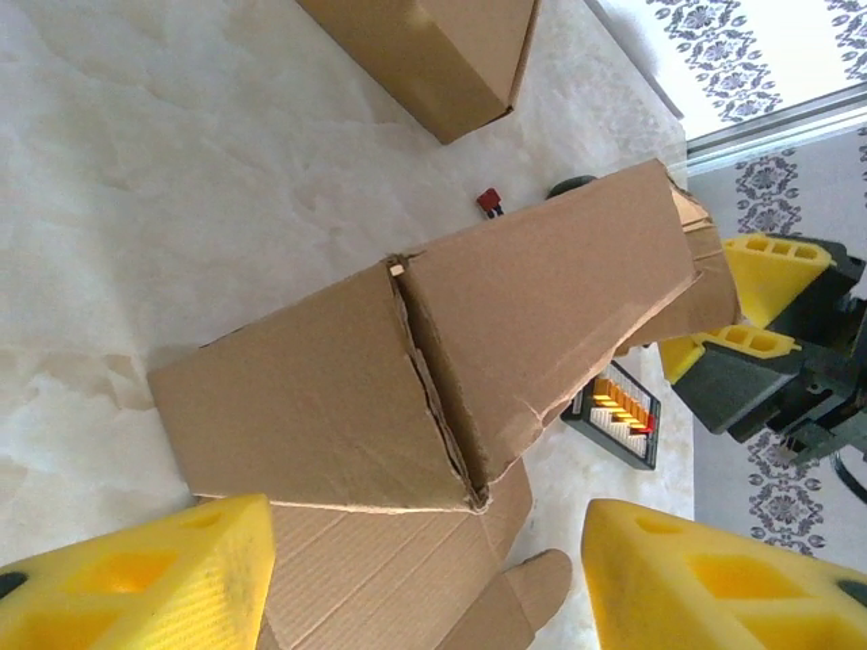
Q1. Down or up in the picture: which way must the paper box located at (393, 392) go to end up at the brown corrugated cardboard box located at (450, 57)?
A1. Up.

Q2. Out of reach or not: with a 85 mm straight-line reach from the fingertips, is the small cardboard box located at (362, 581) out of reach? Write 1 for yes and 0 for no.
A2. 1

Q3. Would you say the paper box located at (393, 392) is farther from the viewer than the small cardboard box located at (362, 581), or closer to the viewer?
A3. Closer.

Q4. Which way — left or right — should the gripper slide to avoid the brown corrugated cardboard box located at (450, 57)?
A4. Left.

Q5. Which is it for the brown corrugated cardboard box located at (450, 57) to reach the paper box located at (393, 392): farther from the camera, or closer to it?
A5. Closer.

